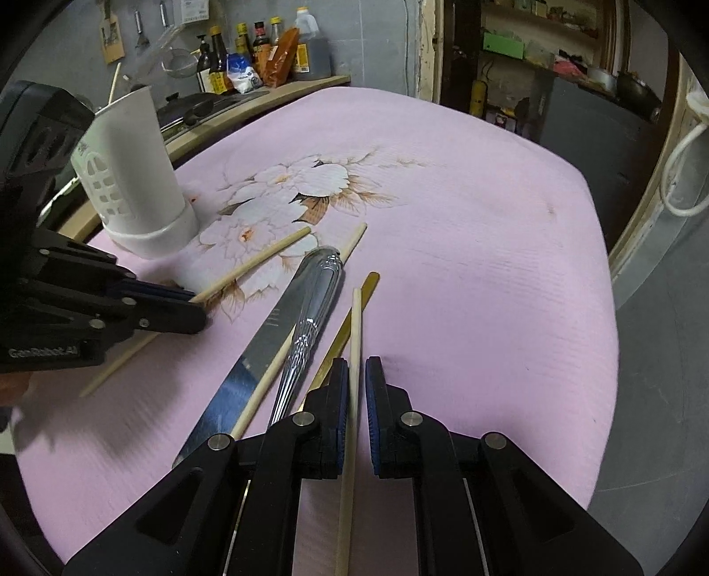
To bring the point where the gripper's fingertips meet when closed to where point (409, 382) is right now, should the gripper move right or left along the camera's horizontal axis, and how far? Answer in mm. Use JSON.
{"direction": "right", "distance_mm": 24}

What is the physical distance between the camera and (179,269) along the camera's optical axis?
0.540 ft

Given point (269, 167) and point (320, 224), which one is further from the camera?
point (269, 167)

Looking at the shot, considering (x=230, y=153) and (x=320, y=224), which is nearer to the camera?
(x=320, y=224)

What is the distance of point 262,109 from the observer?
45.5 cm

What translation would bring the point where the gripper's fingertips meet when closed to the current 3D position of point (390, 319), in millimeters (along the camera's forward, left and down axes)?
(6, -18, -25)

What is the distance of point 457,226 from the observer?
17.3cm

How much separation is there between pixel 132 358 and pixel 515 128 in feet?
6.024

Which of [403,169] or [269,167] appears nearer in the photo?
[403,169]

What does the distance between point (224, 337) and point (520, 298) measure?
0.166m

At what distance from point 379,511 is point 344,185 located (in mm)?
215

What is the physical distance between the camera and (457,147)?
24.5 centimetres

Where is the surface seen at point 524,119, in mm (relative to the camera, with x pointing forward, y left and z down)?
(997, -912, -930)

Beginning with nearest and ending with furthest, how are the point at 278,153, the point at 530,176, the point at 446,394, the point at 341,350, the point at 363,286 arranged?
the point at 446,394
the point at 341,350
the point at 363,286
the point at 530,176
the point at 278,153

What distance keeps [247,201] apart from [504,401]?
22.6cm

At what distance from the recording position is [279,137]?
289 mm

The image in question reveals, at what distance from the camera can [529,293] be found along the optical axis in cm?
13.5

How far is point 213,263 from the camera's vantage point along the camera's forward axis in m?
0.163

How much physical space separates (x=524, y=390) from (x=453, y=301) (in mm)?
60

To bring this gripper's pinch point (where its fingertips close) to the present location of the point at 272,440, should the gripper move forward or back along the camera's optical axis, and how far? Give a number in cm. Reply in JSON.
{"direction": "back", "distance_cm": 6.2}

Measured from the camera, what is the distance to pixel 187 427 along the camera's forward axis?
10.5cm

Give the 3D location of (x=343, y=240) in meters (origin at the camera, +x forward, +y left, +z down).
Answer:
(0.173, 0.006, -0.035)

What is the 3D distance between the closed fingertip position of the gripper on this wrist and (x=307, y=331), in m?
0.030

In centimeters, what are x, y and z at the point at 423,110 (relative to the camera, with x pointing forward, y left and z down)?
(31.4, -10.2, -26.3)

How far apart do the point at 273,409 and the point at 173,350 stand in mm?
73

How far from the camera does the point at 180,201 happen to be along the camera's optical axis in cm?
17.6

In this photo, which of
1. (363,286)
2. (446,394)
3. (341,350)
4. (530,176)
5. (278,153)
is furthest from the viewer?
(278,153)
